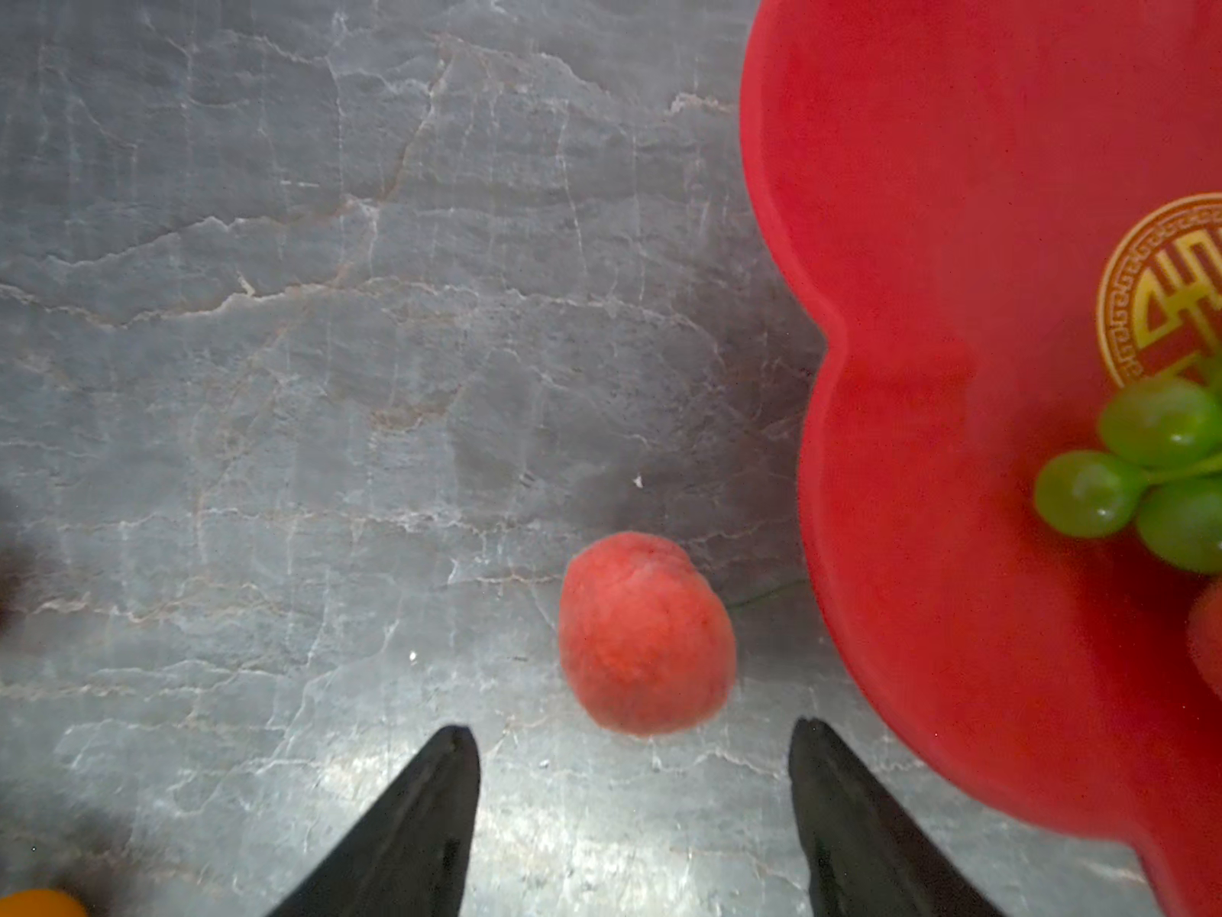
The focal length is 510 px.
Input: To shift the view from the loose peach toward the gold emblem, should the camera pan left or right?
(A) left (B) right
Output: (B) right
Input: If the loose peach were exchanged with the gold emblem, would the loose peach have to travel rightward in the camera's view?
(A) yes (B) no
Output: (A) yes
